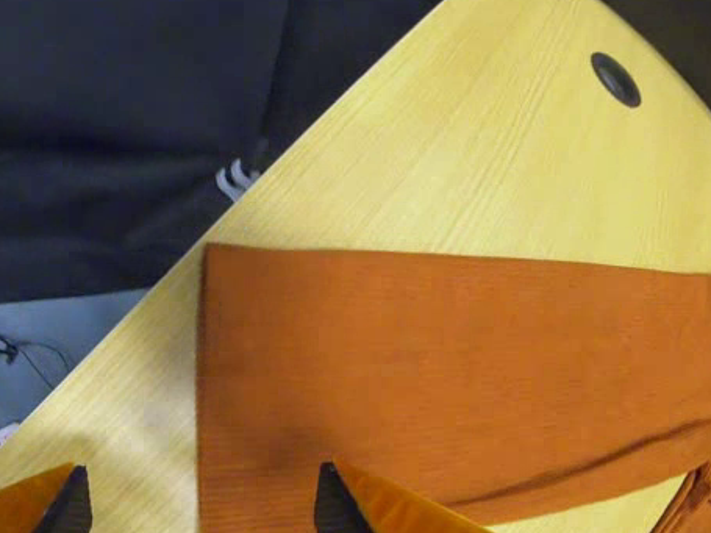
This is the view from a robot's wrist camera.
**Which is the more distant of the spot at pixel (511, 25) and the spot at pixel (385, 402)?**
The spot at pixel (511, 25).

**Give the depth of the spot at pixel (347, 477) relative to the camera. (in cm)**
13.3 cm.

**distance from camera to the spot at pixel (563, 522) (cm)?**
22.7 cm.

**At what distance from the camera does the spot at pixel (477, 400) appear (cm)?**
21.4 cm.

